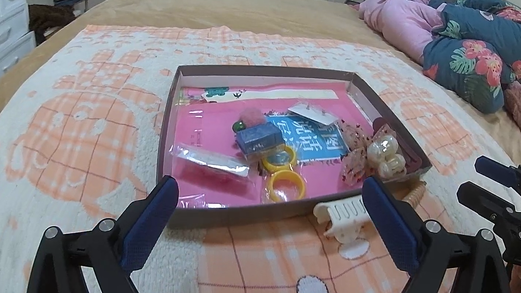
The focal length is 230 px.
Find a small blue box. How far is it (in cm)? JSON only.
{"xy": [260, 140], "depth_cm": 22.0}
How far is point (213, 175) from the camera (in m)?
0.21
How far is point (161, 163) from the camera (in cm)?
18.1
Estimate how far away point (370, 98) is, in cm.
34.9
